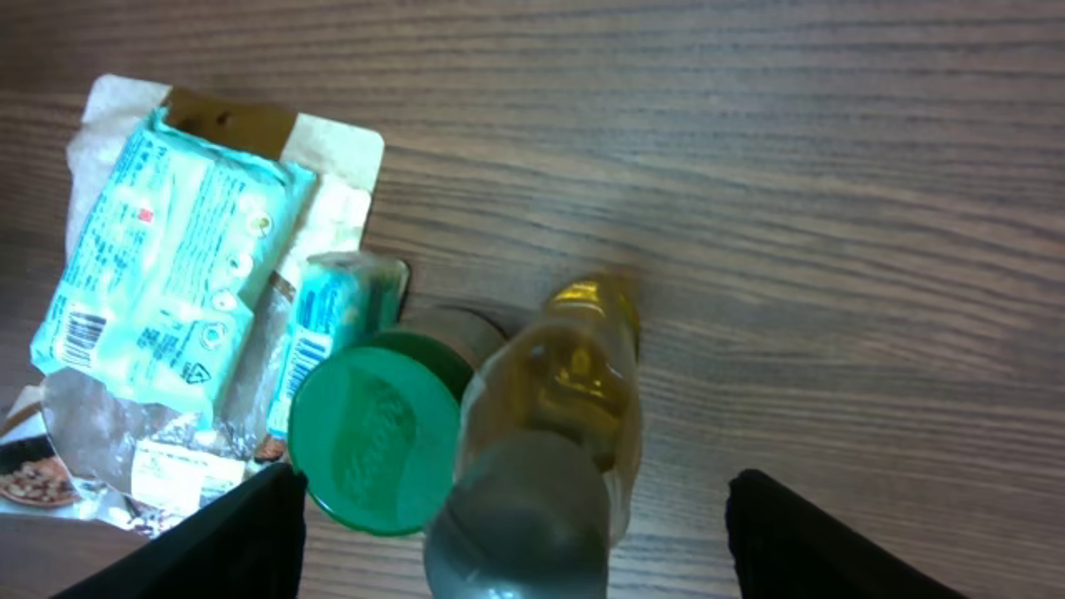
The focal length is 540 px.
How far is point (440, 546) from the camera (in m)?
0.09
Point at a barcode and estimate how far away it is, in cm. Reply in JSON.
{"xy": [84, 325], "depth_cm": 22.6}
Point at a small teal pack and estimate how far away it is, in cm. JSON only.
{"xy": [353, 288], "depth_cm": 20.8}
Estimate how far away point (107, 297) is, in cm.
22.6
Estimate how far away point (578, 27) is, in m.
0.23
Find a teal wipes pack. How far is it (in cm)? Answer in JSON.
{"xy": [190, 223], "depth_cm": 22.8}
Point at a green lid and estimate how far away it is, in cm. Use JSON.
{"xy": [375, 410], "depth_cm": 17.5}
